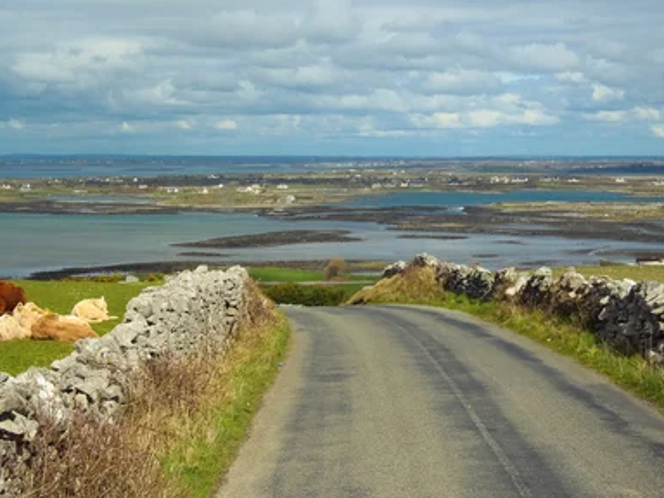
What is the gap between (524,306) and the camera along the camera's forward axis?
32.7 meters

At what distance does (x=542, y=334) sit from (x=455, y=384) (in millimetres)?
9398

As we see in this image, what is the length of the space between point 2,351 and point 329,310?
94.1ft

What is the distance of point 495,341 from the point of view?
27288 millimetres

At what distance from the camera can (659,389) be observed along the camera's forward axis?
57.9 feet

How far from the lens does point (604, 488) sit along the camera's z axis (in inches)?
453

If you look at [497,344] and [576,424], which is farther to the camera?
[497,344]

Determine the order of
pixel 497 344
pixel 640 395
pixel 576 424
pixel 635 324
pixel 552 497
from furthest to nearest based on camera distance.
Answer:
pixel 497 344 > pixel 635 324 > pixel 640 395 > pixel 576 424 > pixel 552 497

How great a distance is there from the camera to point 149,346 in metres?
15.5

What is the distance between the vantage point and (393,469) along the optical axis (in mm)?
12488

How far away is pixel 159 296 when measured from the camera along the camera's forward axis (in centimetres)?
1798

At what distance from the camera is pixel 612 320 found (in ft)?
77.5

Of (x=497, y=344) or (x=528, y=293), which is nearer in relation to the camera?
(x=497, y=344)

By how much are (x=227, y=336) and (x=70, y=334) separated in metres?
4.84

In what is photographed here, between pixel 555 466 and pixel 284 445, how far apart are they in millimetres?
3920

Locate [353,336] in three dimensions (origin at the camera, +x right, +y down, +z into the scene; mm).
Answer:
(673, 2725, 29911)

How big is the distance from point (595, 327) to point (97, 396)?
17006 mm

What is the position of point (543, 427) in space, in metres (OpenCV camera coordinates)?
(3.27, 2.77, 14.87)

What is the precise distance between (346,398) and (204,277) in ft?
21.4

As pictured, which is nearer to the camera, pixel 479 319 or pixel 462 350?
pixel 462 350

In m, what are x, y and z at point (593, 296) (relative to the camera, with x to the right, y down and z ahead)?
(7.03, 1.28, 25.88)

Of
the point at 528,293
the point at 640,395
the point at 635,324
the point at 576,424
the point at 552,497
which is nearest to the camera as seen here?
the point at 552,497

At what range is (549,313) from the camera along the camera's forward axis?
97.3 ft
